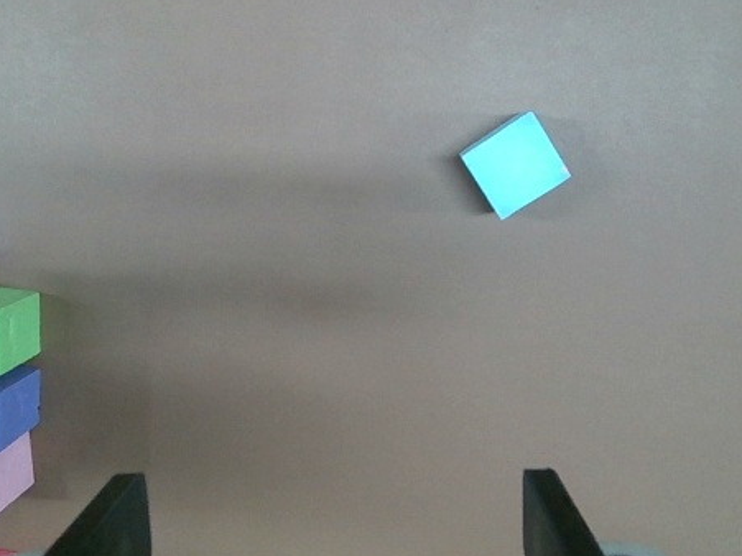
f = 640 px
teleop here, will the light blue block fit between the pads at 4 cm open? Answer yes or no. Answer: No
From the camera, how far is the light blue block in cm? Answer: Roughly 47.6 cm from the viewpoint.
